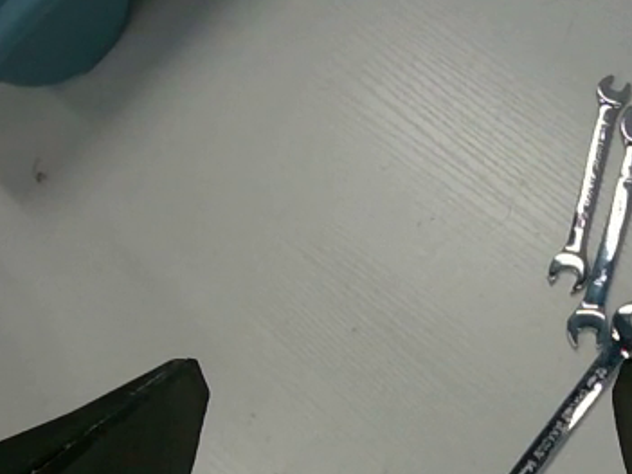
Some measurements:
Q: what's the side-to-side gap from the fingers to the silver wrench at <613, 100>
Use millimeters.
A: right by 111
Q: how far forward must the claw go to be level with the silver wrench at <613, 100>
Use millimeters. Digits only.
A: 241
